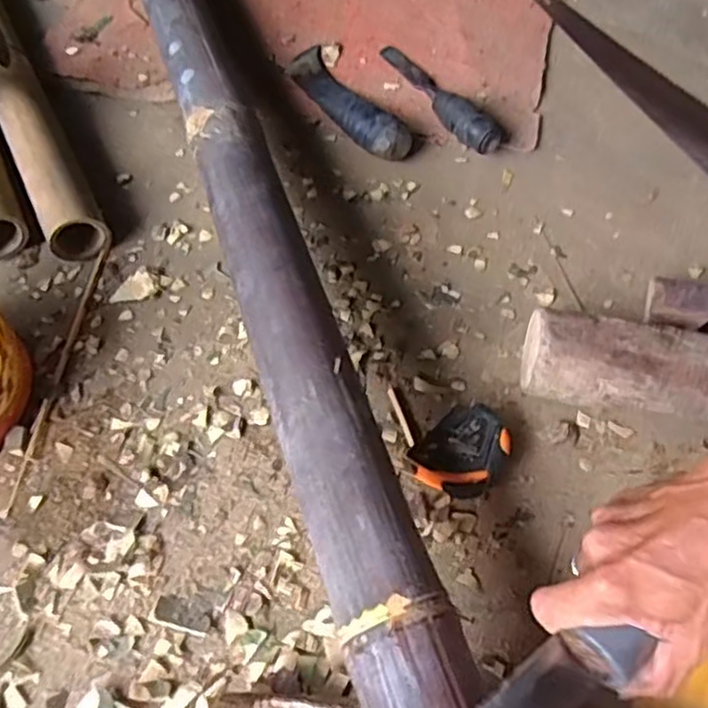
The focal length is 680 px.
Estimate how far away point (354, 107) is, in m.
0.721
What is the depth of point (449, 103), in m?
0.730
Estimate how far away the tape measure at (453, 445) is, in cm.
51.8
